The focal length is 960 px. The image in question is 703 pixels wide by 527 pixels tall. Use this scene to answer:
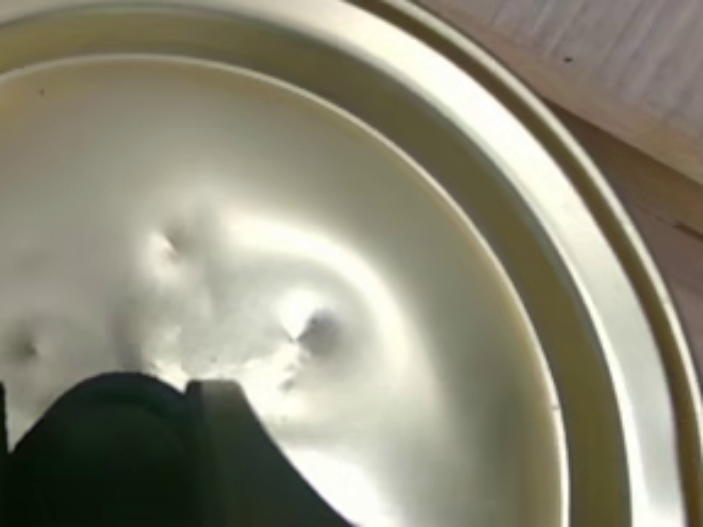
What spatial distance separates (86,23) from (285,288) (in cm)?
5.3

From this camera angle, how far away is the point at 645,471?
0.148m

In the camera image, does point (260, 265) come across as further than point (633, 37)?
No

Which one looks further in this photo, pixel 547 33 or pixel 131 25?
pixel 547 33

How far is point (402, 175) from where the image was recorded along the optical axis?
6.04 inches

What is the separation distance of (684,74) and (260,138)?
120 millimetres

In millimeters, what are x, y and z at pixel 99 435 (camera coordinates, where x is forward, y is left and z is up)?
(121, 33, -22)

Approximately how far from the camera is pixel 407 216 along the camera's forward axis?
153 mm

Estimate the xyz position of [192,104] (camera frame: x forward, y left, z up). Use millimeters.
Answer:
(150, 26, 26)

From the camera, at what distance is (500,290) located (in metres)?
0.153

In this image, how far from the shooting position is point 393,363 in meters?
0.147

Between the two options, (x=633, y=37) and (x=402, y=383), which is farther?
(x=633, y=37)

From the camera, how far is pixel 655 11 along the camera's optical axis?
8.99 inches

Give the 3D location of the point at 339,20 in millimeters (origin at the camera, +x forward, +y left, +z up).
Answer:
(151, 2, 39)

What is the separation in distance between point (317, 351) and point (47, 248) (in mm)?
44

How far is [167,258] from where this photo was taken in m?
0.143

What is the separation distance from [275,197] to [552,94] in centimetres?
8.2

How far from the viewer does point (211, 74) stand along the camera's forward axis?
15.1cm

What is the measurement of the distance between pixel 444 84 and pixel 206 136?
0.126 ft

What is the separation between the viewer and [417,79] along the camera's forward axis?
5.99 inches

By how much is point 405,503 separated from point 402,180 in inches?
1.92
